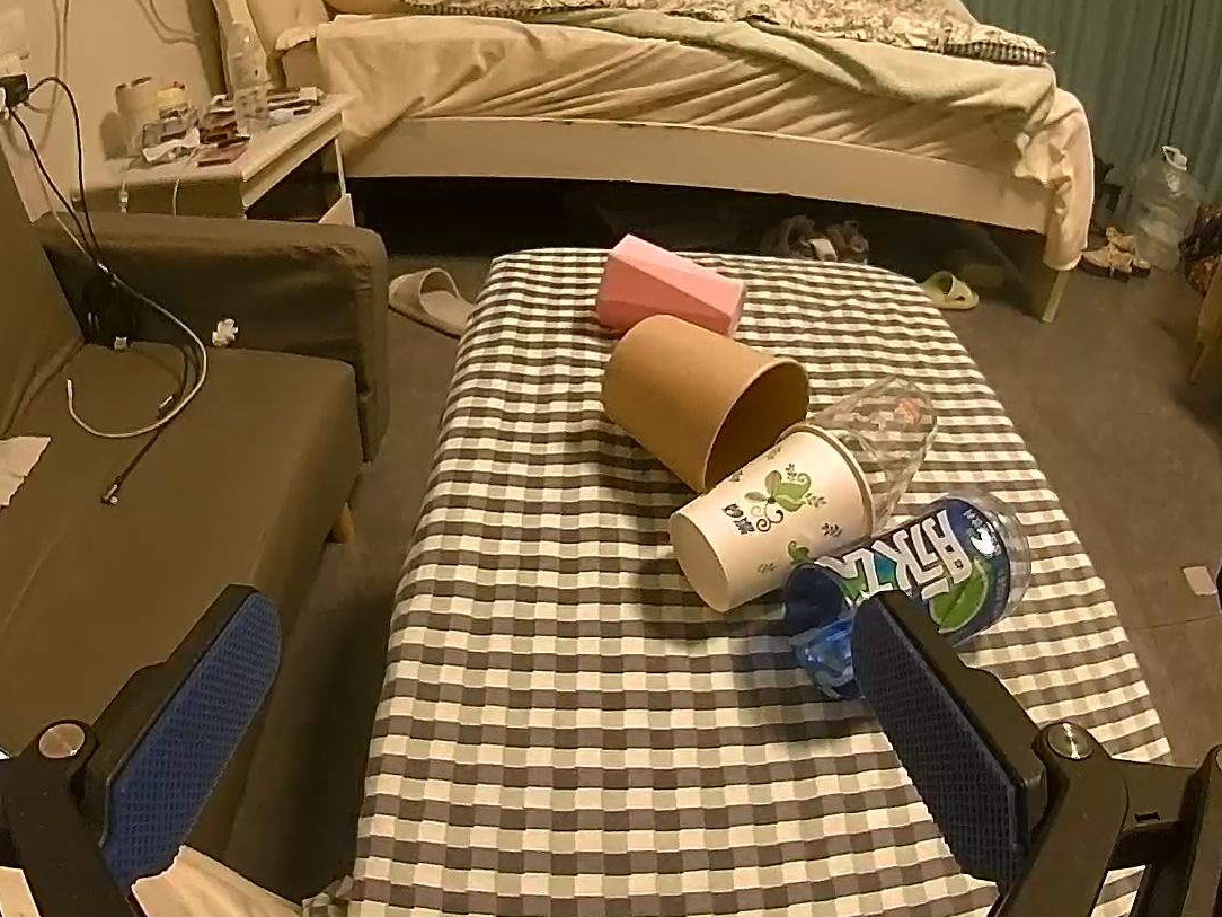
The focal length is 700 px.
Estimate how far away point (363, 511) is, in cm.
103.6
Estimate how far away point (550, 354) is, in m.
0.483
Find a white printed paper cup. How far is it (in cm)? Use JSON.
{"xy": [799, 501], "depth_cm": 29.7}
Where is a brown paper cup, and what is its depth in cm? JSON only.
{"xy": [699, 399], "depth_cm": 34.3}
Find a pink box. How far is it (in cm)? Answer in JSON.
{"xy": [643, 278], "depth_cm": 47.1}
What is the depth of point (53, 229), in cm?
78.9
